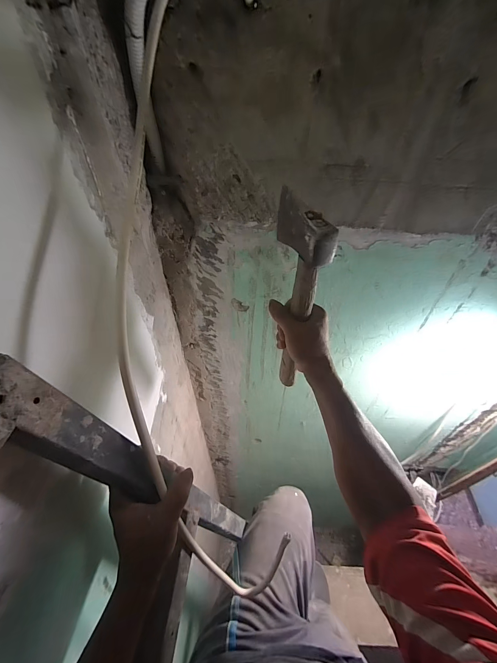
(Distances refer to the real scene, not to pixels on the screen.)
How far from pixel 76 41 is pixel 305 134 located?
26.4 centimetres

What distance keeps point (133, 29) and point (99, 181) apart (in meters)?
0.164

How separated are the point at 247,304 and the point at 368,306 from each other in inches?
9.81

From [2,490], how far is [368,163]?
53.7 cm

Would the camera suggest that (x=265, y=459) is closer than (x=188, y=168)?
No

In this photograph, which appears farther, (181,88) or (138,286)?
(138,286)

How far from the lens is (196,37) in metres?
0.337

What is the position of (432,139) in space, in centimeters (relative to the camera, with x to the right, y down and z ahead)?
(23.8, -24.7, 37.6)

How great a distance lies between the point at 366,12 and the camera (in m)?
0.309

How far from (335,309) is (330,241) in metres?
0.303

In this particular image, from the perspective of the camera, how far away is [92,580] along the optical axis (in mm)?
360

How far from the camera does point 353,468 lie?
0.374 metres

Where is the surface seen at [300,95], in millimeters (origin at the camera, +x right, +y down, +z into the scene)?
(63, -287, 360)

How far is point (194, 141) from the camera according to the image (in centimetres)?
40.3

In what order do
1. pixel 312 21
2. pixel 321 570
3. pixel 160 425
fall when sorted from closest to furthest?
pixel 312 21 → pixel 160 425 → pixel 321 570

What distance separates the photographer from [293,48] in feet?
1.091

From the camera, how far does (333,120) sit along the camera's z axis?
374 mm

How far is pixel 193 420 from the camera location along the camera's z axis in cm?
88.8

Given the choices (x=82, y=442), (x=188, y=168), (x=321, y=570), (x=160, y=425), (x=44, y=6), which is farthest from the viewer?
(x=321, y=570)

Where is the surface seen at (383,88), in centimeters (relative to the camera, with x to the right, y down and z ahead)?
(16.0, -28.6, 34.9)

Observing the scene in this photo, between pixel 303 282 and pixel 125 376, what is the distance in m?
0.231

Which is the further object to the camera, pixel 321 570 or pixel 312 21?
pixel 321 570

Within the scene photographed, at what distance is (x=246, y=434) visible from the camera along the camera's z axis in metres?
1.045
